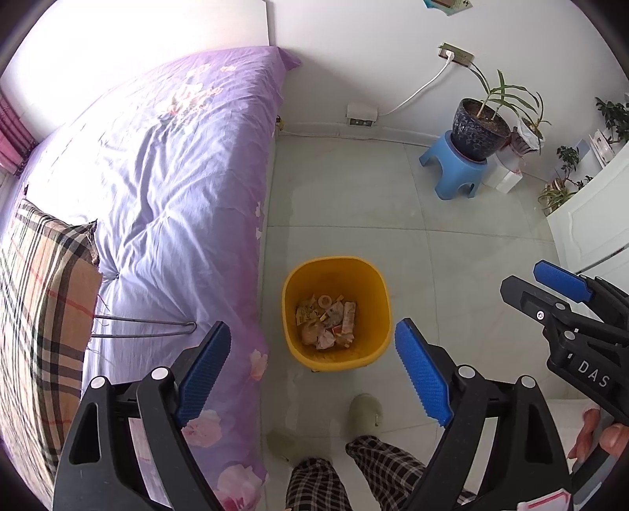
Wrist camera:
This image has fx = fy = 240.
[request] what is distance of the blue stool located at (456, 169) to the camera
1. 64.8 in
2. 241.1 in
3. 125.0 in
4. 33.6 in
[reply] 4.
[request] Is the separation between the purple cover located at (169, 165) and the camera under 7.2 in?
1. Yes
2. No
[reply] 2.
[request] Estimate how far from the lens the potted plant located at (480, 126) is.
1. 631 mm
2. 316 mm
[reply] 1.
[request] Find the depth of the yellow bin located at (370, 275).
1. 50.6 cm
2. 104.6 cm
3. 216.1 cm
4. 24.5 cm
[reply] 1.
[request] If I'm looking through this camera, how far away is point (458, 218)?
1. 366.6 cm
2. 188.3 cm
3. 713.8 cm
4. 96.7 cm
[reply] 4.
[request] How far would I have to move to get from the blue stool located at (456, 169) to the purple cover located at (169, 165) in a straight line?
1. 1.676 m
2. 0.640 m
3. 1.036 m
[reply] 3.
